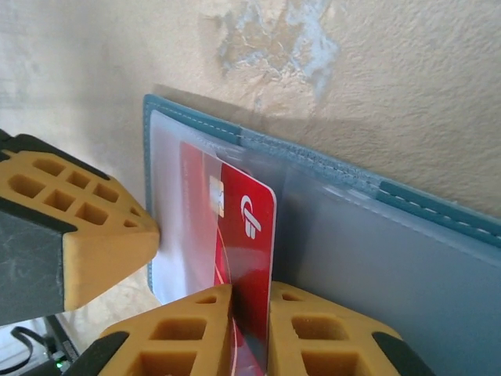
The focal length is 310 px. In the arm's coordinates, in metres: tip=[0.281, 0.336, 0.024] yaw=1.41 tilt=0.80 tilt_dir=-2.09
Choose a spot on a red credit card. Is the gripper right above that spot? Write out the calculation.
Red credit card: pixel (243, 203)
Where the gripper would land: (250, 297)
Error right in the image: about 0.003 m
Error up in the image: about 0.032 m
Image right, in the arm's axes = (cos(yaw), sin(yaw)) = (cos(1.41), sin(1.41)) = (0.160, 0.987)
Image up, in the arm's axes = (-sin(yaw), cos(yaw)) = (-0.987, 0.160)
Move = error right * image right + error up * image up = 0.003 * (0.160, 0.987) + 0.032 * (-0.987, 0.160) = (-0.031, 0.008) m
Goal = tip + move = (0.281, 0.336) + (-0.031, 0.008) = (0.250, 0.344) m
Distance to move = sqrt((-0.031)^2 + 0.008^2) = 0.032 m
Lined up (within 0.02 m)? 0.032 >= 0.02, so no
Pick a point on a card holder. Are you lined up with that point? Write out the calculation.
Card holder: pixel (409, 258)
Where the gripper would land: (250, 297)
Error right in the image: about 0.040 m
Error up in the image: about 0.022 m
Image right, in the arm's axes = (cos(yaw), sin(yaw)) = (cos(1.41), sin(1.41)) = (0.160, 0.987)
Image up, in the arm's axes = (-sin(yaw), cos(yaw)) = (-0.987, 0.160)
Move = error right * image right + error up * image up = 0.040 * (0.160, 0.987) + 0.022 * (-0.987, 0.160) = (-0.015, 0.043) m
Goal = tip + move = (0.281, 0.336) + (-0.015, 0.043) = (0.266, 0.379) m
Distance to move = sqrt((-0.015)^2 + 0.043^2) = 0.046 m
Lined up (within 0.02 m)? 0.046 >= 0.02, so no
